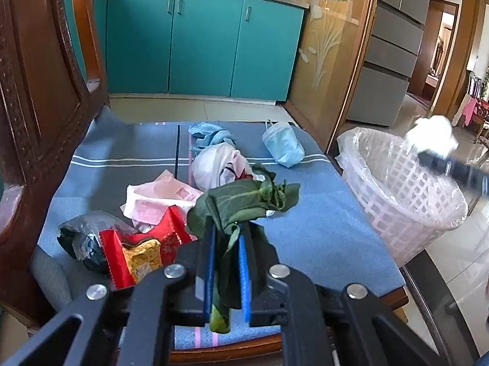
Q1. I need to know which is nearer the camera, the chair at (317, 225) or the green leafy stalk at (235, 221).
A1. the green leafy stalk

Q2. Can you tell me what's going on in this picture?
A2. A gripper holds a wilted green leafy item above a blue seat scattered with crumpled wrappers and plastic, with a lined bin standing on the right.

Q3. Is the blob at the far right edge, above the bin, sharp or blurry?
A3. Blurry

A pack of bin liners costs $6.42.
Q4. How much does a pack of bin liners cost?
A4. A pack of bin liners costs $6.42.

Q5. Jaw opening for the item at (282, 145)?
A5. 5.0 cm

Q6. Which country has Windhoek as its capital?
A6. Namibia

Q7. How long would the item at (282, 145) be if I held it up to a ruler?
A7. 7.1 cm

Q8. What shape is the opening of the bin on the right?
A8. Round

